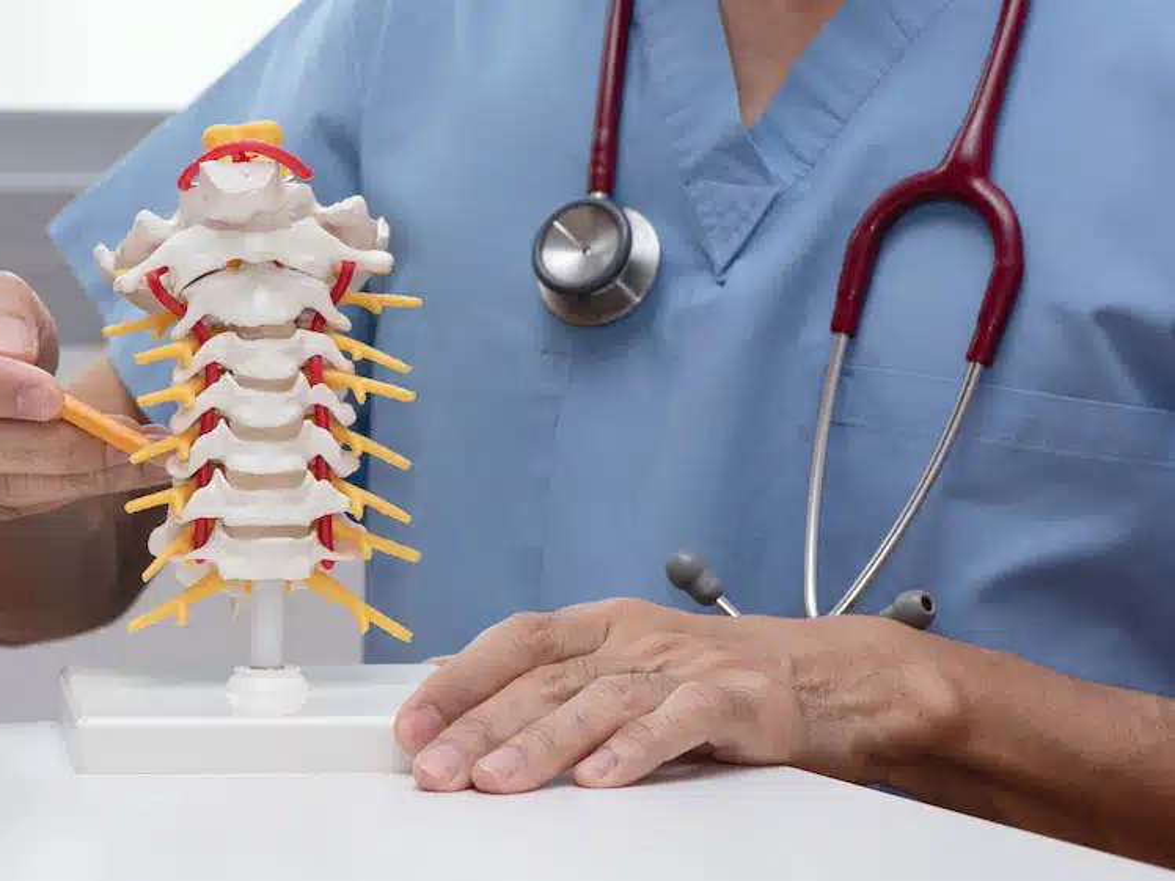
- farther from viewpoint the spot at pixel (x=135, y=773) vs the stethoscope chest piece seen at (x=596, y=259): The stethoscope chest piece seen at (x=596, y=259)
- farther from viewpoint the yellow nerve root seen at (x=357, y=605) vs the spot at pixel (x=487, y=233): The spot at pixel (x=487, y=233)
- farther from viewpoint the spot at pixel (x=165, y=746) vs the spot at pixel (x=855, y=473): The spot at pixel (x=855, y=473)
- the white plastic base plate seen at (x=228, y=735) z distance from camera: 91.3 cm
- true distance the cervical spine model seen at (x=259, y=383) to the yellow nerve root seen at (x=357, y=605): 8.4 cm
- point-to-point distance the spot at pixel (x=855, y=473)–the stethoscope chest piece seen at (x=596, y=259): 13.2 cm
